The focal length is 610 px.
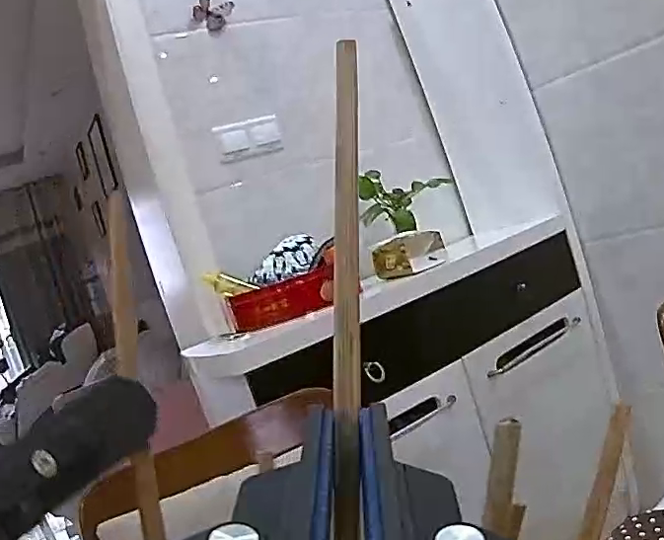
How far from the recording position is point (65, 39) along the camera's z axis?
306.5cm

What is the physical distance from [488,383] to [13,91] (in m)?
3.559

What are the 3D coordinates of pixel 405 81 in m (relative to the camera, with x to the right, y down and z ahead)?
(0.208, -0.534, 1.662)

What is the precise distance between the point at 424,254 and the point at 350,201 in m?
1.090

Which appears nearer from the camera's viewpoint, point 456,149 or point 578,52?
point 578,52

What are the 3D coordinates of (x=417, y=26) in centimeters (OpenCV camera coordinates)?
(23.8, -68.4, 160.6)

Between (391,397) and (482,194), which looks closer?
(391,397)

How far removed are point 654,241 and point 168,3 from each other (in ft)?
4.180

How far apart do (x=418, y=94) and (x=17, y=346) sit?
4378mm

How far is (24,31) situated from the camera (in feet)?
9.351

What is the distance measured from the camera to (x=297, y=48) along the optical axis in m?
1.503

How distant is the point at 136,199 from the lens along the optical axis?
145.4 centimetres

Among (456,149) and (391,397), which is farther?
(456,149)

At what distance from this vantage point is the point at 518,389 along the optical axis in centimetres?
127.8

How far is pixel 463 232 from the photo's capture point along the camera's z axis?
1692 millimetres

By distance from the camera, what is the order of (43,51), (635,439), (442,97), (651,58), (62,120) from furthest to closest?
(62,120) > (43,51) > (442,97) > (635,439) > (651,58)

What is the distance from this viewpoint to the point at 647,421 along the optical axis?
4.546ft

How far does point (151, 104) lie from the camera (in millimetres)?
1293

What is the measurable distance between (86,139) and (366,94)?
3.159 m

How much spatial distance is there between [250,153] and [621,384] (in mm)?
1099

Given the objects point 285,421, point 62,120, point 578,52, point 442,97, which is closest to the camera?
point 285,421

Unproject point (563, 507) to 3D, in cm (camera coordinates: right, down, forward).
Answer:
(55.6, 57.4, 131.4)

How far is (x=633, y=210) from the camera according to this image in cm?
127.1
